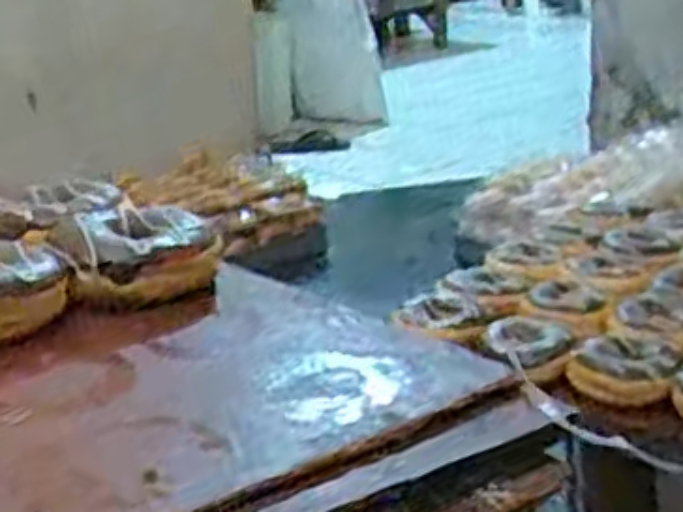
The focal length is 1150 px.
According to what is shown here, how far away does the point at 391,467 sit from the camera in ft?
1.434

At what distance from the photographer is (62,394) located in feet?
1.598

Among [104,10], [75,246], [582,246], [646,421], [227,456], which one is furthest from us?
[104,10]

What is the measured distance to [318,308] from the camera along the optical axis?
612 millimetres

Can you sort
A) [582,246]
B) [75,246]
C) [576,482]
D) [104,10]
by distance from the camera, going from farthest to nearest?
[104,10] → [582,246] → [576,482] → [75,246]

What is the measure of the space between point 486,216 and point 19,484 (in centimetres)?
180.4

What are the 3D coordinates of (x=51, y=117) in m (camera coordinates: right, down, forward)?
(-0.609, -0.291, 2.379)

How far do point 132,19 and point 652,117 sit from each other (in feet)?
3.880

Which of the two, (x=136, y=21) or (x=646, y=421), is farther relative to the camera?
(x=136, y=21)

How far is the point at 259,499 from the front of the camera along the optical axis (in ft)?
1.371

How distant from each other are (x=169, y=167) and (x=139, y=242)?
1.939m

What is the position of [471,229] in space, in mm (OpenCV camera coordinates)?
(245, -50, 2197)

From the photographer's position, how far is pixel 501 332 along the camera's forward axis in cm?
112.4

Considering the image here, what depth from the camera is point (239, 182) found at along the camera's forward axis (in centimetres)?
252.3

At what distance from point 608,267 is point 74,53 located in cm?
145.1

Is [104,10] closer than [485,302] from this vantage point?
No

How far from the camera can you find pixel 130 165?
2.479 metres

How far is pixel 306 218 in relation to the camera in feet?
7.889

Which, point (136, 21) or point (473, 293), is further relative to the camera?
point (136, 21)

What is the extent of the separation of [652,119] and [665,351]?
5.492ft

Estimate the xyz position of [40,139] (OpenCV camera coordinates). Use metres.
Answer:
(-0.635, -0.244, 2.386)

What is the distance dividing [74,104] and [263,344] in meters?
1.959

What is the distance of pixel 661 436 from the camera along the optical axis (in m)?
1.021
